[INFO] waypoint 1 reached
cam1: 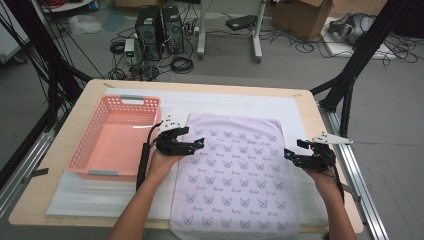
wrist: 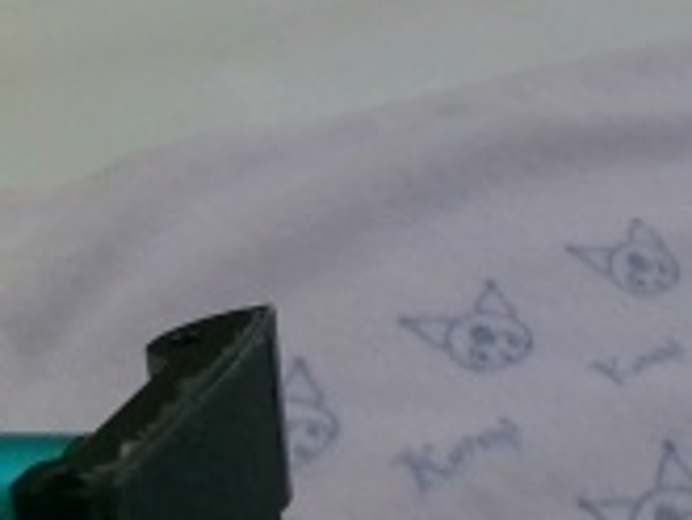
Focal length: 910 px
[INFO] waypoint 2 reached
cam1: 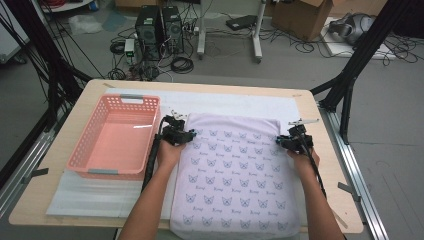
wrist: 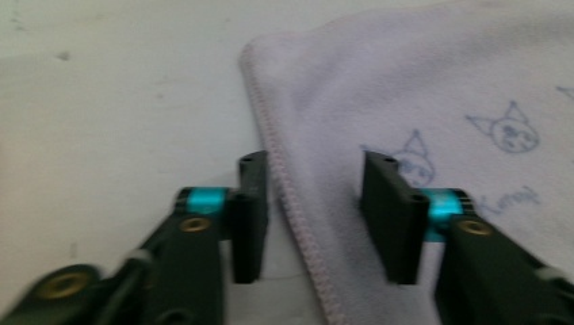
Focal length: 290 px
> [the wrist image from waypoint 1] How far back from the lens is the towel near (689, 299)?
9.0 inches
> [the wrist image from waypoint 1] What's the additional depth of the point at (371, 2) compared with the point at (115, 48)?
1.8 inches
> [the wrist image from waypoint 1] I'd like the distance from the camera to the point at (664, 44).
13.6 inches
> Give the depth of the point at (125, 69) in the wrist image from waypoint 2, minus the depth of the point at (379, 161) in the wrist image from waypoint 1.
-4.8 inches
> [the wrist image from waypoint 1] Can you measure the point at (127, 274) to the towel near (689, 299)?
5.4 inches
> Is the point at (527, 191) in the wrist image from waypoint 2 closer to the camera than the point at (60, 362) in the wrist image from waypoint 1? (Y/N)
Y
